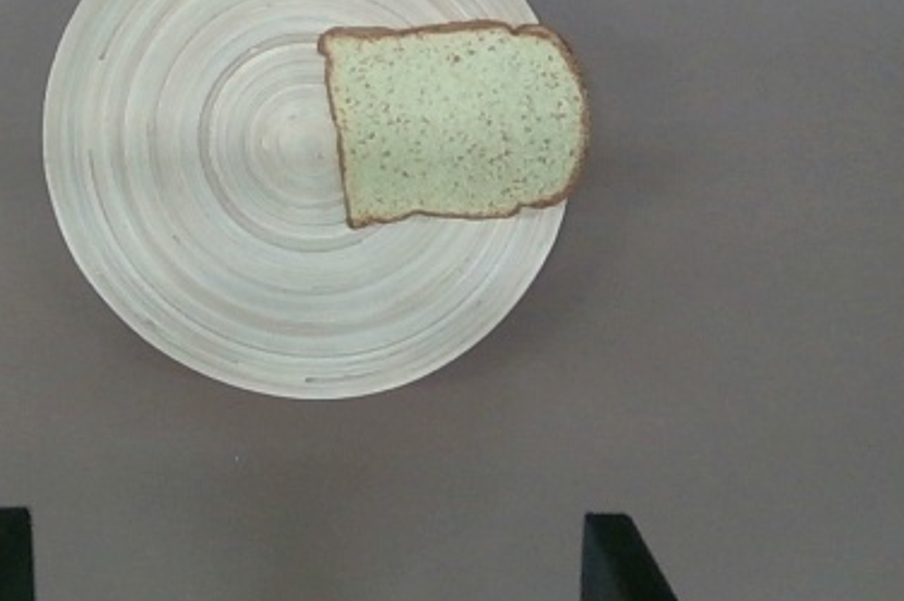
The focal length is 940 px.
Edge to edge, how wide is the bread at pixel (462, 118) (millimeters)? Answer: About 138 mm
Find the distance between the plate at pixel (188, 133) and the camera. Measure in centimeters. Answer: About 54.9 cm
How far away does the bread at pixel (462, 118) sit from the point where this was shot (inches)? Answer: About 20.1 in
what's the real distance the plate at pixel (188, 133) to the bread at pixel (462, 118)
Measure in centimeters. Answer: About 16.2 cm
